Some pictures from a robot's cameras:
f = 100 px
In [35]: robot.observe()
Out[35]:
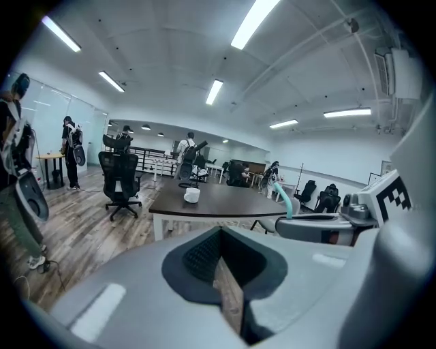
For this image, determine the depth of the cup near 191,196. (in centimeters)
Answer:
68 centimetres
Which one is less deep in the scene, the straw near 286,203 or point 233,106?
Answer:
the straw near 286,203
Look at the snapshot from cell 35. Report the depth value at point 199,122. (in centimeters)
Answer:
406 centimetres
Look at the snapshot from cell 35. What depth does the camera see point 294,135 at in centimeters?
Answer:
380 centimetres
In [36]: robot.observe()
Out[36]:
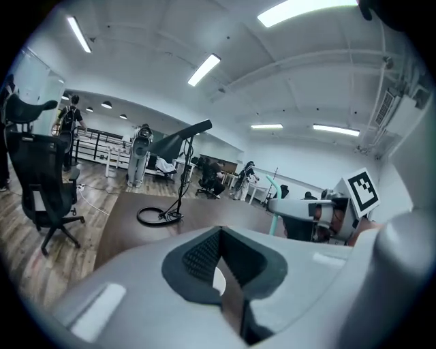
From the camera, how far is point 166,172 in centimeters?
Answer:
274 centimetres
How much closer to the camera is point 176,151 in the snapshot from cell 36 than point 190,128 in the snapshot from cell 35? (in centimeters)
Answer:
364 centimetres
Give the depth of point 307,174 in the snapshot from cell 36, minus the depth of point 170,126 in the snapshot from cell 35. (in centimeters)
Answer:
-129 centimetres
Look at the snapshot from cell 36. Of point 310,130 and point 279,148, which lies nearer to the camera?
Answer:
point 310,130
